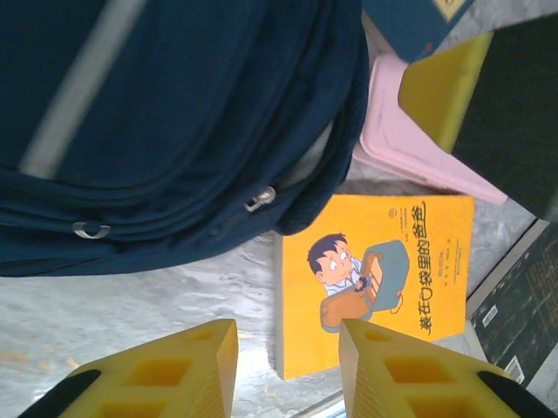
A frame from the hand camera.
Give the 3D distance separating the spot at (242, 192) and the orange book at (384, 270). [centimetres] 17.0 centimetres
Is the spot at (373, 347) more in the foreground than the orange book at (384, 270)? (yes/no) yes
Straight-line distance, the spot at (164, 288) to the spot at (57, 166), in centimetres? 11.8 centimetres
